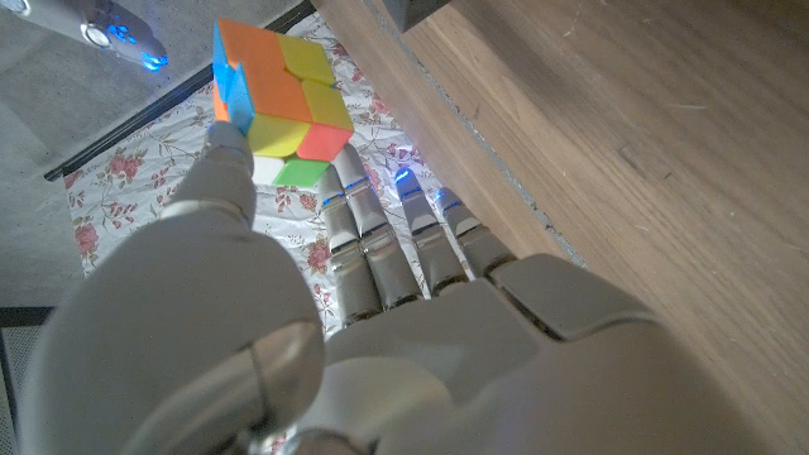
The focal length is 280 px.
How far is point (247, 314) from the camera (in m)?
0.042
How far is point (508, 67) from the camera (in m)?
0.224
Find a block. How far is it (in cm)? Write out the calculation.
Location: (301, 171)
Opposite edges: (280, 170), (322, 173)
Size in pixels = sqrt((322 - 280)^2 + (173 - 170)^2) = 42 px
Actual size ≈ 2.0 cm
Depth = focal length * actual size / size in pixels = 280 * 2.0 / 42 = 13.3 cm
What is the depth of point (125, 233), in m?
0.692
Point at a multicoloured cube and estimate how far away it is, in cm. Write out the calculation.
Location: (276, 95)
Opposite edges: (214, 102), (343, 102)
Size in pixels = 343 - 214 = 129 px
Actual size ≈ 5.6 cm
Depth = focal length * actual size / size in pixels = 280 * 5.6 / 129 = 12.2 cm
